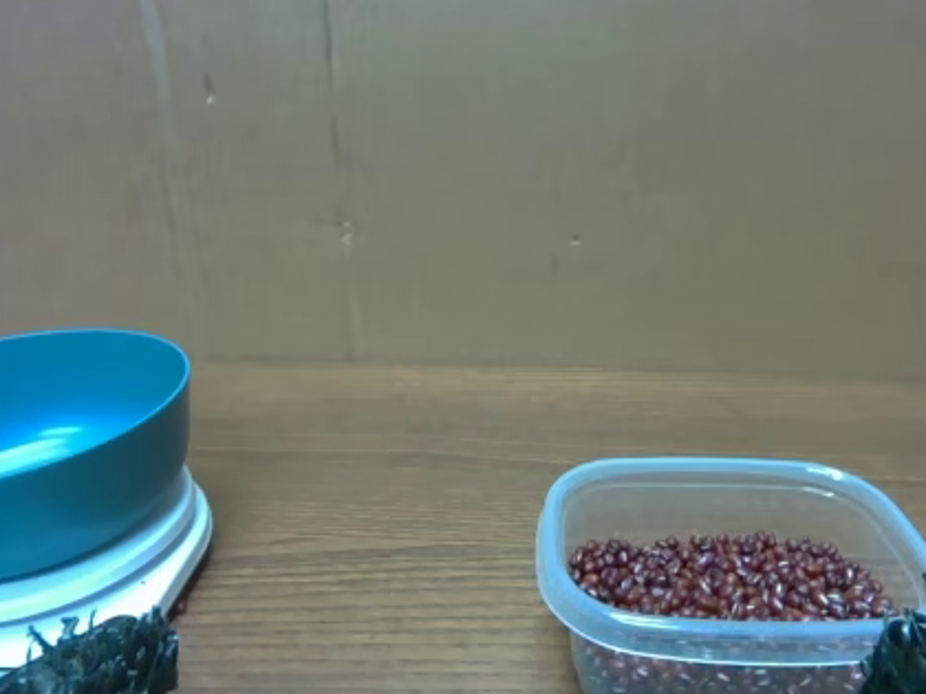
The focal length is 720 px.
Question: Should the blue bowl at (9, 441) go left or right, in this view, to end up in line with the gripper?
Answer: right

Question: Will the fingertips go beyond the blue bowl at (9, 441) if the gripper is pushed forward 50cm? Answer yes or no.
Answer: yes

